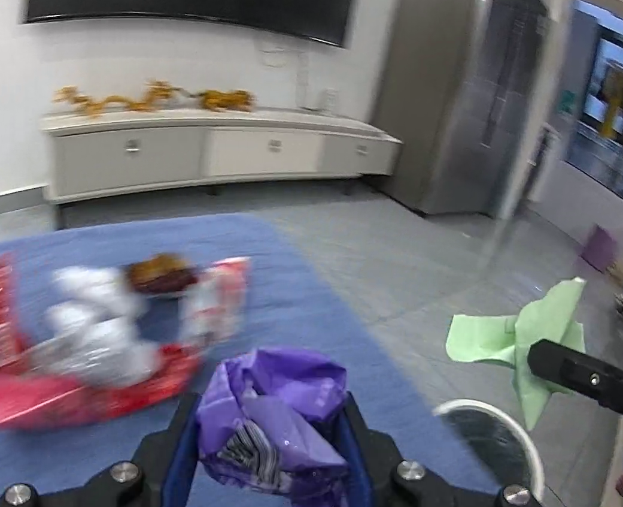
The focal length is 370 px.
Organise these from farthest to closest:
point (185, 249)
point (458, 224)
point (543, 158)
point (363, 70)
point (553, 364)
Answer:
point (543, 158) > point (458, 224) > point (363, 70) > point (185, 249) > point (553, 364)

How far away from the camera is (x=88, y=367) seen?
0.551 ft

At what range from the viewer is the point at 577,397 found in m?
1.055

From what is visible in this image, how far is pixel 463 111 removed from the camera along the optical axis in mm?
1805

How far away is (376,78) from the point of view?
2.133 m

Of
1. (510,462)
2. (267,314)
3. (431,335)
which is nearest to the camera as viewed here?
(267,314)

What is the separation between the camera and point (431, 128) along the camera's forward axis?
1932 millimetres

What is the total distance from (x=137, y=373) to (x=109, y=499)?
0.478 feet

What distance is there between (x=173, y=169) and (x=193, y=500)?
54.49 inches

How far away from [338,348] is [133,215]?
4.351 feet

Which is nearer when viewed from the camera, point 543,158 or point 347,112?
point 347,112

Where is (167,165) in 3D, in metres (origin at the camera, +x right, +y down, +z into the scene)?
(-0.553, -0.360, 1.346)

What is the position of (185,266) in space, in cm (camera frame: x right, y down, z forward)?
(-10.2, 1.0, 28.7)

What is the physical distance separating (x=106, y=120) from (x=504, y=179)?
8.551ft

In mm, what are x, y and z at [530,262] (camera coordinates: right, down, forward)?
(1428, 11, 2087)

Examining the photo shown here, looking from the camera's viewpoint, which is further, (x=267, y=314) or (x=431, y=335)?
(x=431, y=335)

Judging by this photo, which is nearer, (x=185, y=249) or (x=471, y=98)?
(x=185, y=249)

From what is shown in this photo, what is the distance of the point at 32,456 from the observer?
14.8cm

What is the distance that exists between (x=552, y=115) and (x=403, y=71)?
2172mm

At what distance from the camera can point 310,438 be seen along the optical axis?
0.086 metres

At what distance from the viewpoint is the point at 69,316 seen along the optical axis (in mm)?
193

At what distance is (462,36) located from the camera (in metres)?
1.623

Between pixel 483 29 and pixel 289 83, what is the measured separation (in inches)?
43.73
